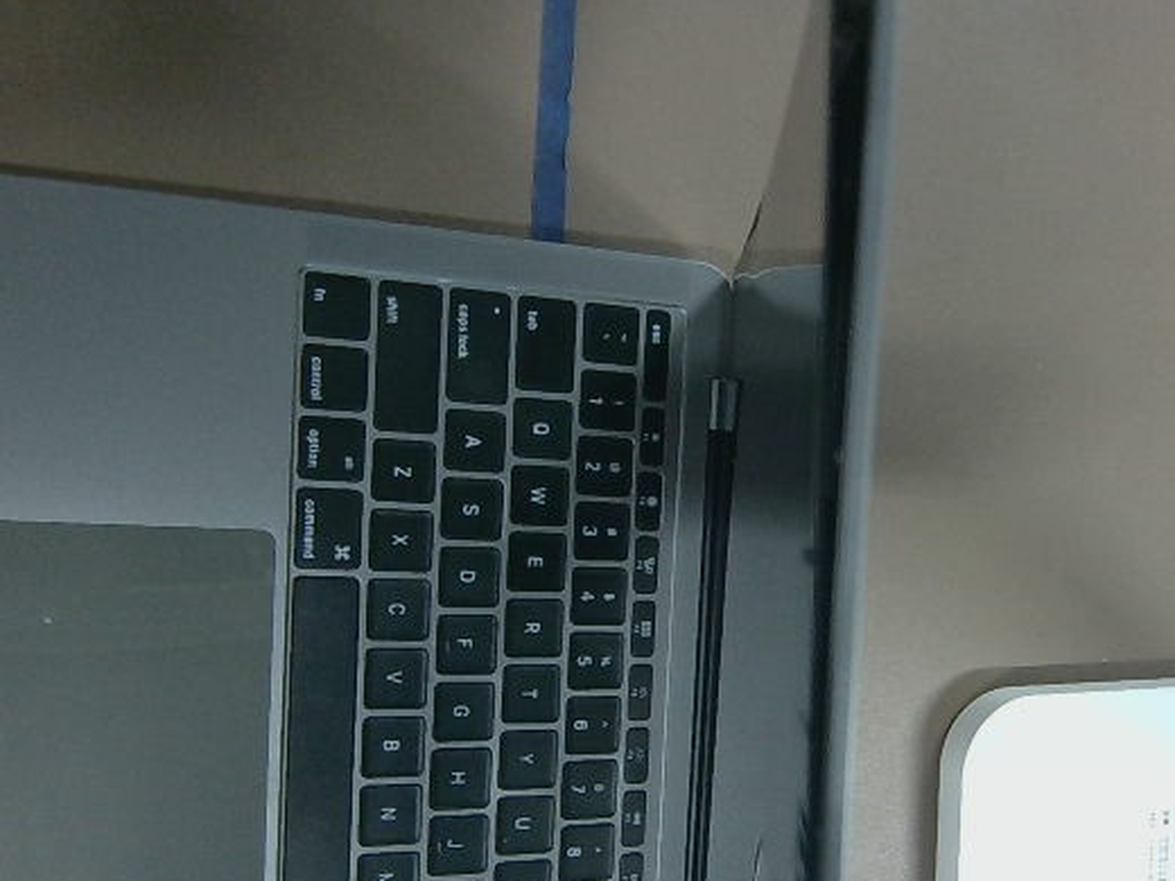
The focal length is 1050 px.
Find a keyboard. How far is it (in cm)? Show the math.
Position in the image: (480, 525)
Endpoints: (288, 671), (653, 690)
Size in pixels = sqrt((653 - 288)**2 + (690 - 671)**2) = 365 px
Physical size ~ 10.3 cm
Distance = focal length * physical size / size in pixels = 1050 * 10.3 / 365 = 29.6 cm
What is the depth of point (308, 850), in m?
0.29
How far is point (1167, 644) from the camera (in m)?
0.41
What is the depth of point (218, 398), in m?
0.27
